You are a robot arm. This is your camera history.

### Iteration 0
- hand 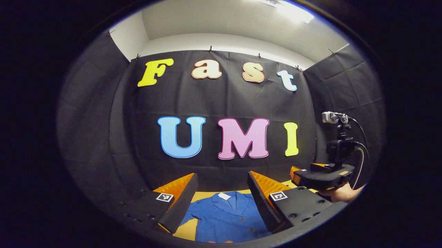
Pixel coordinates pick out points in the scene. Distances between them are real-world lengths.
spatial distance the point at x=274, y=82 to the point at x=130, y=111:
110.0 centimetres
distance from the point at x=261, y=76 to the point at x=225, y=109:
41.4 centimetres

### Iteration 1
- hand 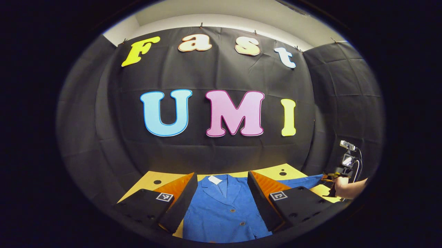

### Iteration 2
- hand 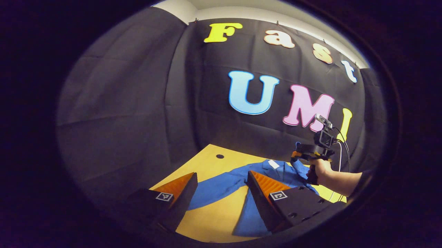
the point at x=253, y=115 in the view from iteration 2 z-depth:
66.3 centimetres

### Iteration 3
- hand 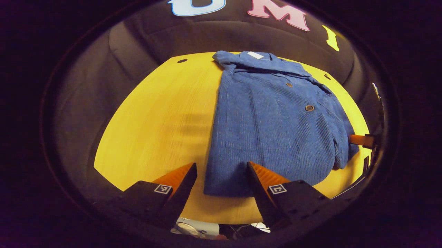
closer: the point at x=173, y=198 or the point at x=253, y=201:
the point at x=173, y=198
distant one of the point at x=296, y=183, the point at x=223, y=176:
the point at x=223, y=176
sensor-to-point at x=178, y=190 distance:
7.5 centimetres
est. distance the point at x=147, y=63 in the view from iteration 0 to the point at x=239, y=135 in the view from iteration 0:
97.0 centimetres
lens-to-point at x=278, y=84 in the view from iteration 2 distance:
56.0 centimetres

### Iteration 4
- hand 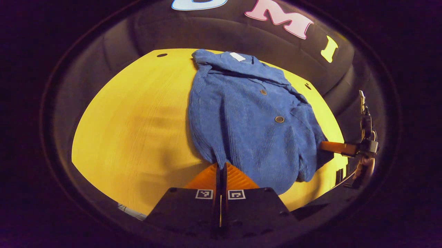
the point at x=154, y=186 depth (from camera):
12.8 centimetres
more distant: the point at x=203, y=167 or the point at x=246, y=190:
the point at x=203, y=167
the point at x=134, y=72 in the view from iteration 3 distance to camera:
40.0 centimetres
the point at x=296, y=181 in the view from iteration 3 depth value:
6.9 centimetres

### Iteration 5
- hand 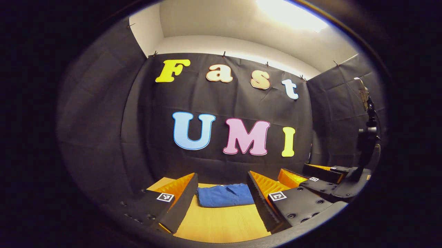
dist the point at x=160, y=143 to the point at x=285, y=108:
98.0 centimetres
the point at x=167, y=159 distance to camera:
67.5 centimetres
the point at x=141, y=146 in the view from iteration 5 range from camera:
63.4 centimetres
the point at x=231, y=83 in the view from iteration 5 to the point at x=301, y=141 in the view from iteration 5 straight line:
74.0 centimetres
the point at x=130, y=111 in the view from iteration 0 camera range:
60.9 centimetres
